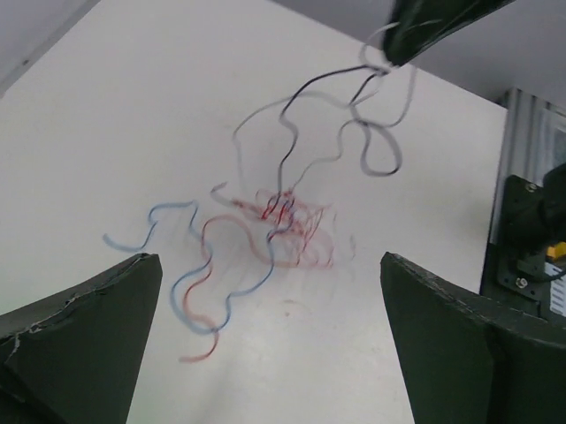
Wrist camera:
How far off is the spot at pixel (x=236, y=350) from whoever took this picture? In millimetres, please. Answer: It's 434 millimetres away.
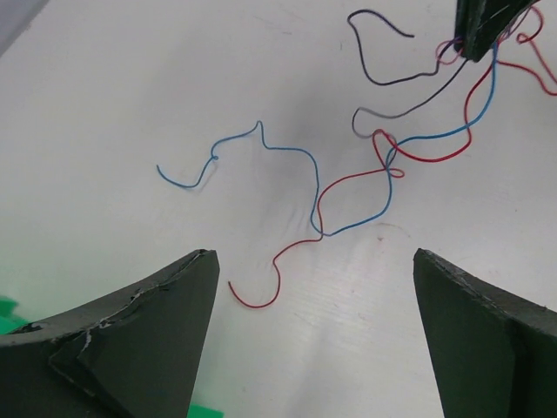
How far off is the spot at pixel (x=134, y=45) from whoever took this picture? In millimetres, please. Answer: It's 465 millimetres away.
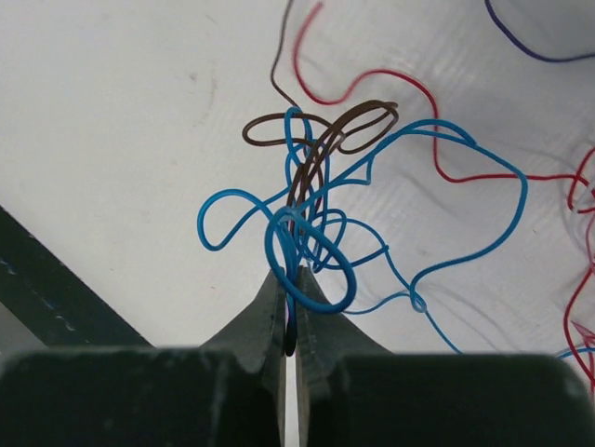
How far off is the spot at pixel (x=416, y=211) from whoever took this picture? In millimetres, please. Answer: It's 224 millimetres away.
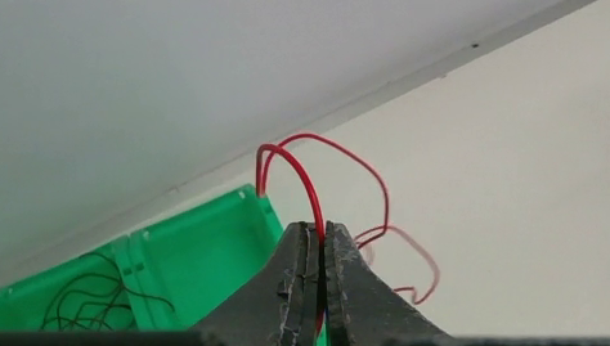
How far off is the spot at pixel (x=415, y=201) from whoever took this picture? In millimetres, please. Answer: It's 556 millimetres away.
